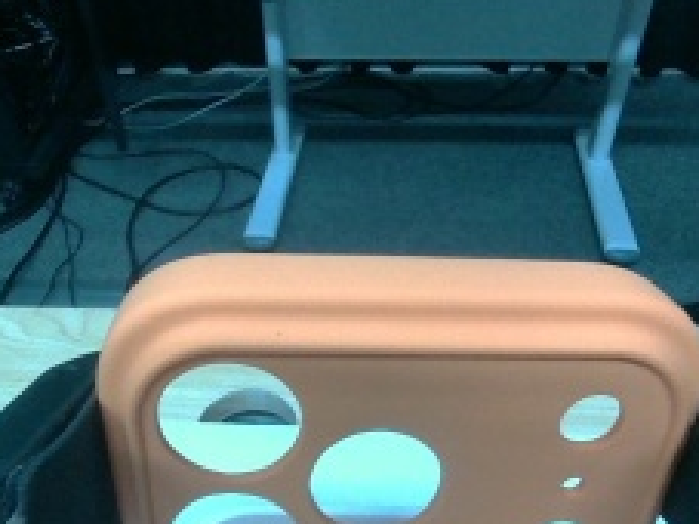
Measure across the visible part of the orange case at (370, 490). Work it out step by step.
Physical span ≈ 6.9 cm
Edges: (118, 490), (663, 490)
Apparent span = 663 - 118 = 545 px
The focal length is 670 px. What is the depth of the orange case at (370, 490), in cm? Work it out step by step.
Depth = focal length · physical span / apparent span = 670 · 6.9 / 545 = 8.5 cm
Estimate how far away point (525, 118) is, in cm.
178.1
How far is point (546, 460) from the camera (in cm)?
8.1
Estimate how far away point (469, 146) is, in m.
1.697
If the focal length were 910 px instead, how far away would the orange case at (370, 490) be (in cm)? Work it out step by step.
Depth = focal length · physical span / apparent span = 910 · 6.9 / 545 = 11.5 cm
